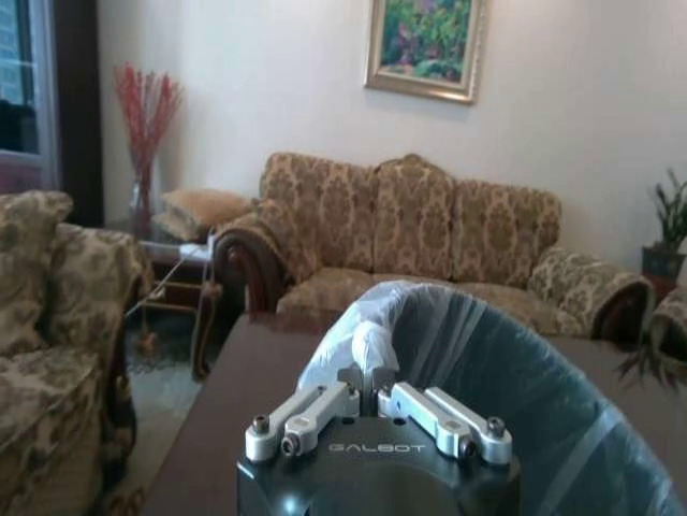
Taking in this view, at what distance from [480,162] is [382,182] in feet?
2.744

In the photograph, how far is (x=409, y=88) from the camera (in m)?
2.547

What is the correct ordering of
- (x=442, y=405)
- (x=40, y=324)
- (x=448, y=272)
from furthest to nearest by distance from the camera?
1. (x=448, y=272)
2. (x=40, y=324)
3. (x=442, y=405)

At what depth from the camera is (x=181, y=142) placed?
249.3 cm

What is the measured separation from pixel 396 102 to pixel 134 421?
2.162 meters

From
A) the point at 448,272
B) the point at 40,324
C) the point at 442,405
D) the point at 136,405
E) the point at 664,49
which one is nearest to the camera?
the point at 442,405

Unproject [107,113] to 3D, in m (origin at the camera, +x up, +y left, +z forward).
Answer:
(0.763, 1.674, 2.430)

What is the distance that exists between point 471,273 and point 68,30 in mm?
2745

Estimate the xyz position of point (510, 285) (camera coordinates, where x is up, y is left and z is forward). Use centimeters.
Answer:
(-13.2, -110.6, 236.1)

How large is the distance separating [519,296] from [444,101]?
3.875 feet

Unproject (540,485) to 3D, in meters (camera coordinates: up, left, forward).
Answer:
(-0.148, -0.169, 0.302)

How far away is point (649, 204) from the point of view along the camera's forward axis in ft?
9.074

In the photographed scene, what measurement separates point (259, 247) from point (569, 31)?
100.08 inches

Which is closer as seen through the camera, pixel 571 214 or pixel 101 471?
pixel 101 471

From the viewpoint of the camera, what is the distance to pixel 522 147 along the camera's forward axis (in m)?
2.652

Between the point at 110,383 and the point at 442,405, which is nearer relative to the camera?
the point at 442,405

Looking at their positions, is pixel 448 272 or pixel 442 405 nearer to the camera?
pixel 442 405

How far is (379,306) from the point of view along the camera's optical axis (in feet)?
0.970

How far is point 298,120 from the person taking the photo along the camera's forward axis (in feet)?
8.308

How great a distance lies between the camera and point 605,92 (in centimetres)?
263.3

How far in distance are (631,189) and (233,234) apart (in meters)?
3.008

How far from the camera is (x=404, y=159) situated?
99.18 inches

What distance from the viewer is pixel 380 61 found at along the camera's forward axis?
250.0cm
